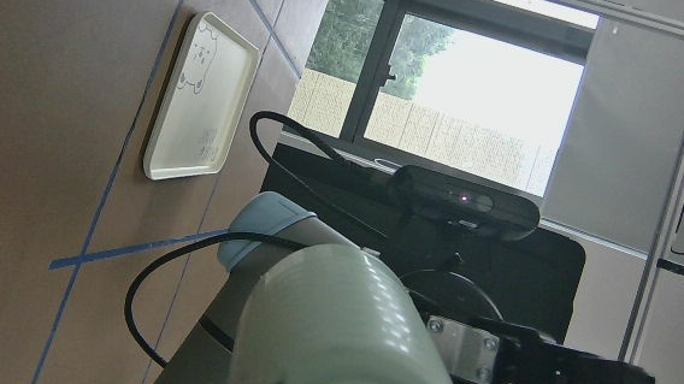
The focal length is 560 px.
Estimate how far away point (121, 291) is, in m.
0.748
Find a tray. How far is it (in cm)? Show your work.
Position in the image: (214, 70)
Endpoints: (177, 176), (229, 26)
Apparent size = √((229 − 177)² + (176 − 26)²) = 159 px
True size ≈ 22.6 cm
Depth = focal length × true size / apparent size = 560 × 22.6 / 159 = 79.6 cm
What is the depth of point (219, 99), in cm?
87.8
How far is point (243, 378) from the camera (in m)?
0.154
